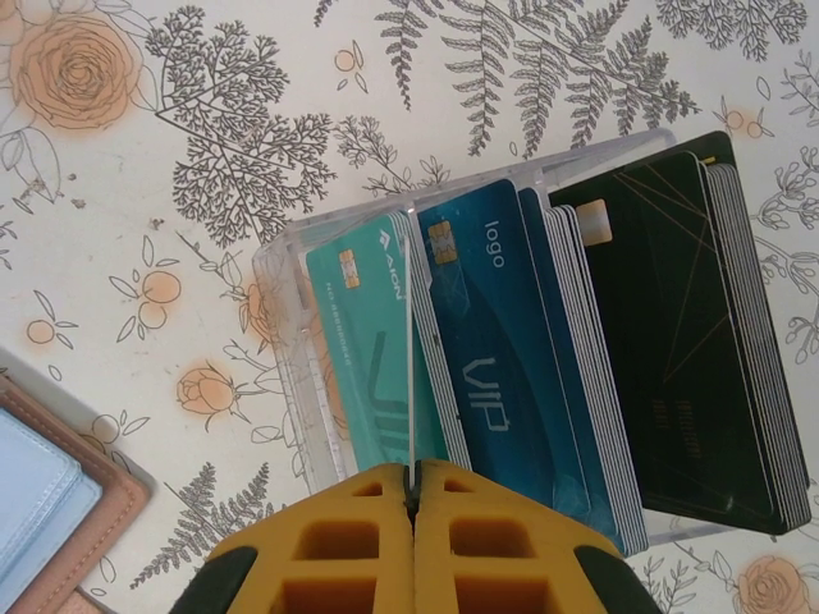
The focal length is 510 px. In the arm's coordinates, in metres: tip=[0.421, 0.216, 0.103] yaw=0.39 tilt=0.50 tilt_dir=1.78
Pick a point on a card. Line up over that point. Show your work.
Card: at (401, 385)
Where the gripper would land: (397, 435)
Offset right in the image ~ 0.001 m
Offset up in the image ~ 0.015 m
Image right, in the arm's axes = (cos(yaw), sin(yaw)) = (cos(0.39), sin(0.39)) = (0.925, 0.380)
Image up, in the arm's axes = (-sin(yaw), cos(yaw)) = (-0.380, 0.925)
Move = offset right * image right + offset up * image up = 0.001 * (0.925, 0.380) + 0.015 * (-0.380, 0.925) = (-0.005, 0.014) m
Goal = tip + move = (0.421, 0.216) + (-0.005, 0.014) = (0.416, 0.230) m
Length of the move = sqrt((-0.005)**2 + 0.014**2) = 0.015 m
Lined up before moving (within 0.02 m)? 0.015 < 0.02, so yes
